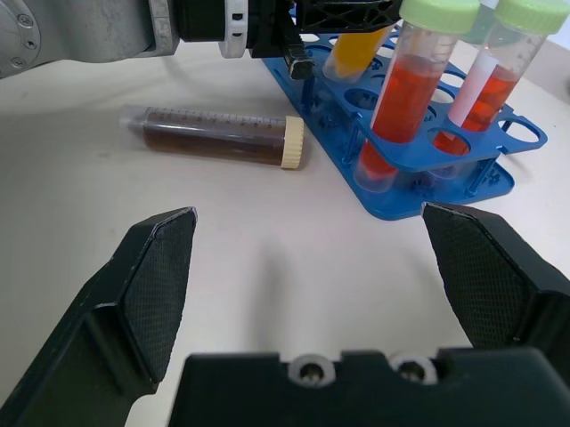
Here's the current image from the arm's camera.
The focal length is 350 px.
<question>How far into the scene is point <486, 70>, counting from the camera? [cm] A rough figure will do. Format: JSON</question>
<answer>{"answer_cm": 20}</answer>
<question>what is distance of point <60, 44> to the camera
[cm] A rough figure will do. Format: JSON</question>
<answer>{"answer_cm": 18}</answer>
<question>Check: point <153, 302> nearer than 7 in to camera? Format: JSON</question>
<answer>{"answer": true}</answer>
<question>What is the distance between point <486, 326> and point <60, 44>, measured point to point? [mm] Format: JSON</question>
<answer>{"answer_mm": 215}</answer>
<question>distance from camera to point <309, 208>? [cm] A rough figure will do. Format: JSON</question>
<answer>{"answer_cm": 21}</answer>
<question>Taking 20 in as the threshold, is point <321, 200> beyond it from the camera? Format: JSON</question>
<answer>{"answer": false}</answer>
